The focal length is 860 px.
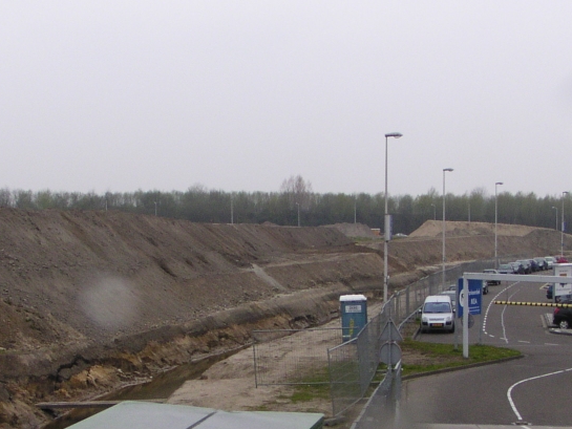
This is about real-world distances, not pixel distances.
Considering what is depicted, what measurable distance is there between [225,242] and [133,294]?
28.6m

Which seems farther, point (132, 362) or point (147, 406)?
point (132, 362)

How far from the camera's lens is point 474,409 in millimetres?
24378

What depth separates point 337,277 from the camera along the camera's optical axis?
69916 mm

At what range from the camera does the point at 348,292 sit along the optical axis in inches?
2585

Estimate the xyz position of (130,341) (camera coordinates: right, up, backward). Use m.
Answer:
(-6.76, -5.53, -36.65)

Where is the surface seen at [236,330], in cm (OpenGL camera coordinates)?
(-266, -627, -4565)

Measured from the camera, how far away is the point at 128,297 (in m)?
43.2

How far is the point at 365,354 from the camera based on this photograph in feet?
73.7

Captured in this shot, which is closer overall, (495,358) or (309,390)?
(309,390)

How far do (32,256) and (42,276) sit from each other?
2406mm

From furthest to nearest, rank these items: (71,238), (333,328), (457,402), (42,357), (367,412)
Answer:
(71,238) → (333,328) → (42,357) → (457,402) → (367,412)

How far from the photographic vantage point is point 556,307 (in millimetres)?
44258

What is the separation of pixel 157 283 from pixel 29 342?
1641cm

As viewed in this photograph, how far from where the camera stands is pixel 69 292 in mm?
40209

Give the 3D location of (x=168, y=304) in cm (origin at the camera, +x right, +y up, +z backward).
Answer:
(-634, -488, -4564)

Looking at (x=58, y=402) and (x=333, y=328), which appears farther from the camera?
(x=333, y=328)

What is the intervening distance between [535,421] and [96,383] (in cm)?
1633

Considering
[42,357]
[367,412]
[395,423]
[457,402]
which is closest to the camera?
[367,412]

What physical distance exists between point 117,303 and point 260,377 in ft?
45.9

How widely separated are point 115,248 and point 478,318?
841 inches

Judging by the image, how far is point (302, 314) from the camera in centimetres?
5356

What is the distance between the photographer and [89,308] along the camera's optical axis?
3921 centimetres
